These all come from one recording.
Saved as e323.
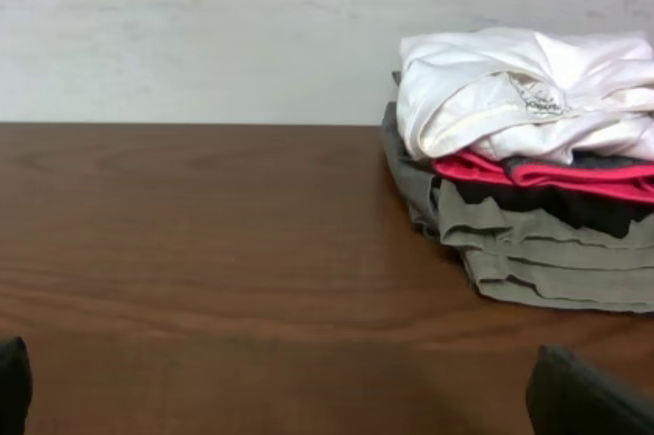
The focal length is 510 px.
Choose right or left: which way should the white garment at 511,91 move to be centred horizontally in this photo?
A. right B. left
B. left
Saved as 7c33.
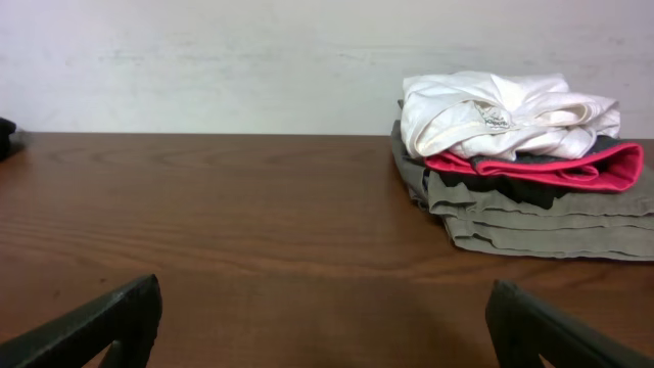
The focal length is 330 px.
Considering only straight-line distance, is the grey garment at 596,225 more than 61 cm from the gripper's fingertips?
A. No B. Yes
A. No
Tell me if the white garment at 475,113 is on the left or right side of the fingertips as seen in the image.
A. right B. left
A. right
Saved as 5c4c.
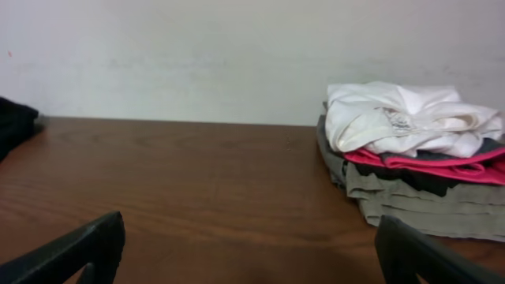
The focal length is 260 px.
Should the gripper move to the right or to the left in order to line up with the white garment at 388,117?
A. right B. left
A. right
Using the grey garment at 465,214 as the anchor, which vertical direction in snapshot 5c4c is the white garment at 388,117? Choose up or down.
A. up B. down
A. up
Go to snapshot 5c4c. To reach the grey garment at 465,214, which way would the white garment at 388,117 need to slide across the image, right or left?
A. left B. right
B. right
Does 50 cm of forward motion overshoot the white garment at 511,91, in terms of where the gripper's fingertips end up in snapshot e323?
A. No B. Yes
B. Yes
